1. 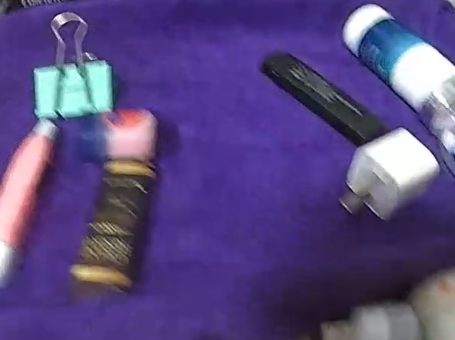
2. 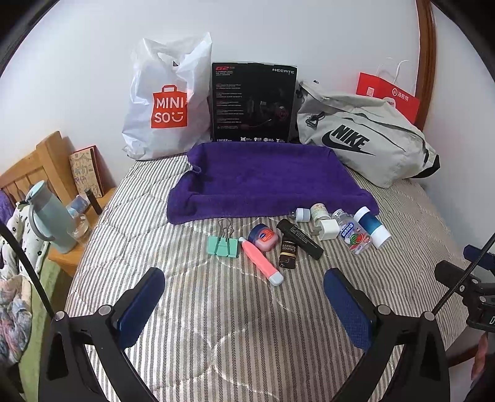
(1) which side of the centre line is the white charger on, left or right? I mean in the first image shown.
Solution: Right.
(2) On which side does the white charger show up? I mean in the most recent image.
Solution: Right.
